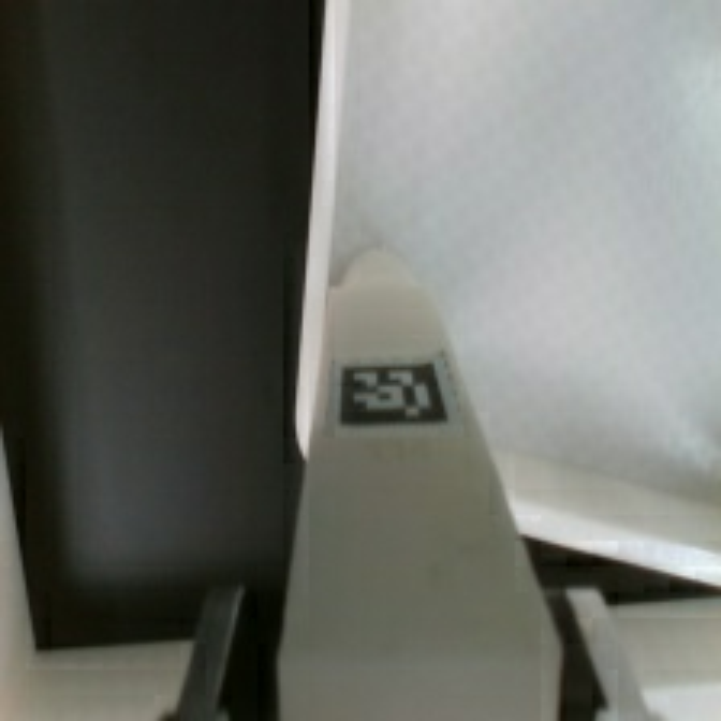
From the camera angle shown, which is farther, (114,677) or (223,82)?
(114,677)

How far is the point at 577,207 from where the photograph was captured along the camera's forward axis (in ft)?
0.588

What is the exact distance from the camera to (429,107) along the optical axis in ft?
0.568

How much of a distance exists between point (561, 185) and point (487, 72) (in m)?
0.035

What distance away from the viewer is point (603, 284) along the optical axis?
0.603 ft

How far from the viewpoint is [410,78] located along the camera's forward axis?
172mm

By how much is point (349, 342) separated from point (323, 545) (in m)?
0.048

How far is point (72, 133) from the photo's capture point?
17.6 cm

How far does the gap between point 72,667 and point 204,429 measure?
0.244 feet

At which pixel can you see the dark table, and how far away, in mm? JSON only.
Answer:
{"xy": [146, 291], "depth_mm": 185}

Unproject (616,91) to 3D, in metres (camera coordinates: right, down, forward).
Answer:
(0.085, -0.050, 0.173)

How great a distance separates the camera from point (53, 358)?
189 millimetres

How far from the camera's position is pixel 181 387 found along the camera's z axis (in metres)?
0.191

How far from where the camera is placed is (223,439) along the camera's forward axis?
0.638 ft

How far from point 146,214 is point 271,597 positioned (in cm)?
9.5

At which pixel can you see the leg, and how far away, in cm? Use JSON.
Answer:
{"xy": [394, 516], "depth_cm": 6.5}

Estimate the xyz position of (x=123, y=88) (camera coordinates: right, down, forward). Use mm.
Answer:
(-82, -51, 173)

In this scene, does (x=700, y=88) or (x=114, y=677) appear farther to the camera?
(x=114, y=677)

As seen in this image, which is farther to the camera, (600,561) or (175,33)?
(600,561)
